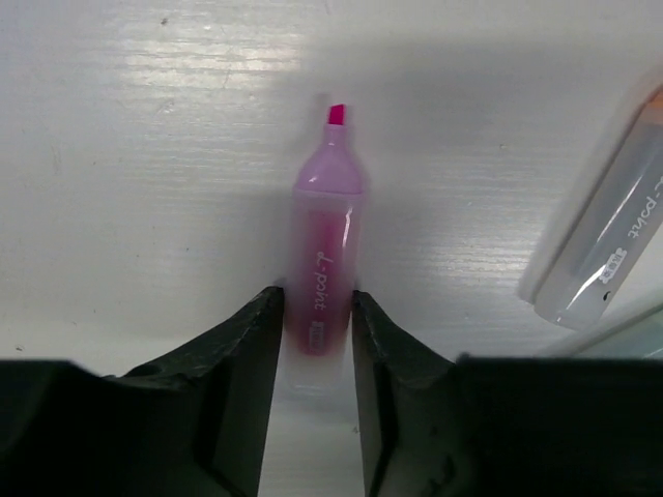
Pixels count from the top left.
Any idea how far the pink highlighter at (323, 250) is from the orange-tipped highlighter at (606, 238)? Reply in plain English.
About 95 millimeters apart.
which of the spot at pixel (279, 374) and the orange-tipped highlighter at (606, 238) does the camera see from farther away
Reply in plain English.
My answer is the spot at pixel (279, 374).
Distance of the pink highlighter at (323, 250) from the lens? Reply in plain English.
Looks like 134 millimeters.
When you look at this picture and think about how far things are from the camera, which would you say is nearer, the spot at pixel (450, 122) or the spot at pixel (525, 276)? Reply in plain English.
The nearer one is the spot at pixel (450, 122).
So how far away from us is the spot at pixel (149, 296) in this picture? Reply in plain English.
Around 148 millimeters.
